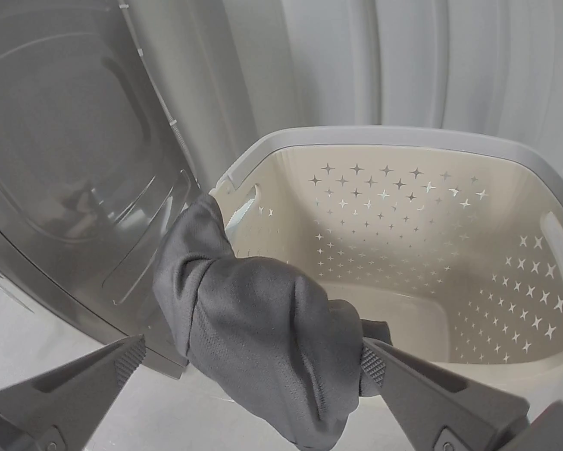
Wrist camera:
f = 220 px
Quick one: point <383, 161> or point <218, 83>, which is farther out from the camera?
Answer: point <218, 83>
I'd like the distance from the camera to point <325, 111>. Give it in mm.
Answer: 541
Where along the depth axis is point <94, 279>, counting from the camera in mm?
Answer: 220
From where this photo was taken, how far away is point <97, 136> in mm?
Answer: 227
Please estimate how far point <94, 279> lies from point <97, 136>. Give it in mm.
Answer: 194
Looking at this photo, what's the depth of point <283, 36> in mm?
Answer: 430
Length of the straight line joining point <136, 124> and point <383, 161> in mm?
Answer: 380
